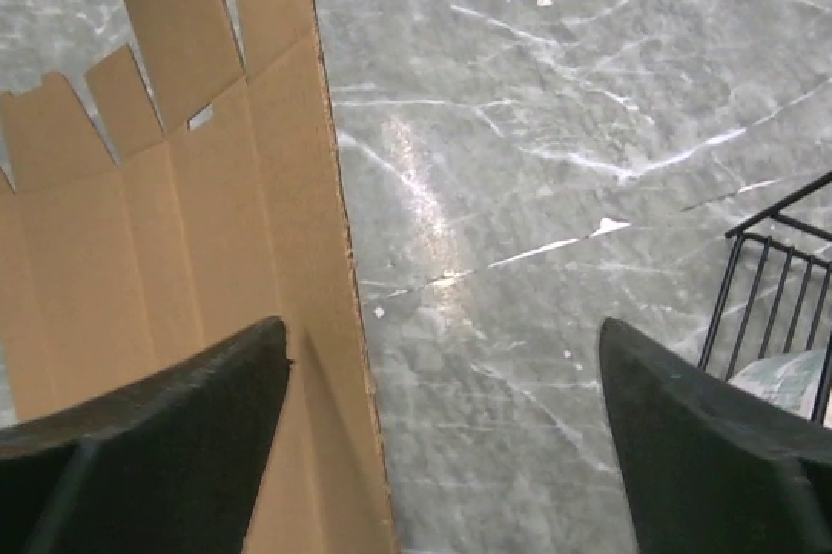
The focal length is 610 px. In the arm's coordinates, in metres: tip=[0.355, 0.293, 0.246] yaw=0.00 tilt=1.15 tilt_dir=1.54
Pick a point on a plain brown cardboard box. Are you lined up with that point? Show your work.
Plain brown cardboard box: at (125, 264)
Going straight down, the gripper lands at: (438, 388)
Gap right in the picture ≈ -0.145 m
Gap up in the picture ≈ 0.048 m
Picture right, in the arm's axes = (cos(yaw), sin(yaw)) = (cos(0.00), sin(0.00)) = (1.000, 0.000)
Picture up, in the arm's axes = (-sin(yaw), cos(yaw)) = (0.000, 1.000)
Move = gap right · picture right + gap up · picture up = -0.145 · (1.000, 0.000) + 0.048 · (0.000, 1.000) = (-0.145, 0.048) m
Goal = tip + move = (0.355, 0.293) + (-0.145, 0.048) = (0.210, 0.341) m
Distance to move = √((-0.145)² + 0.048²) = 0.153 m
Lined up (within 0.02 m)? 0.153 ≥ 0.02, so no
